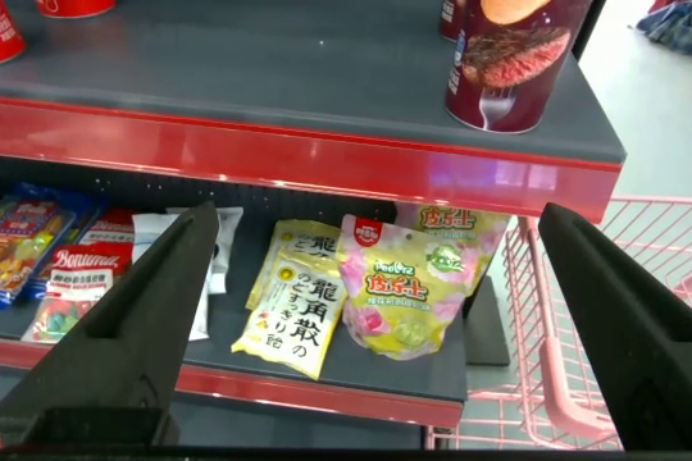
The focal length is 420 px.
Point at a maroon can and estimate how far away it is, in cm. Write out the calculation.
Pixel: (515, 40)
Edges: (457, 44), (559, 71)
Apparent size = √((559 - 457)² + (71 - 44)²) = 106 px
True size ≈ 6.0 cm
Distance from the camera = focal length · true size / apparent size = 420 · 6.0 / 106 = 23.8 cm
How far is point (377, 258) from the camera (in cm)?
52.8
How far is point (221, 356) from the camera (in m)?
0.601
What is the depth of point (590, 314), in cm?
9.9
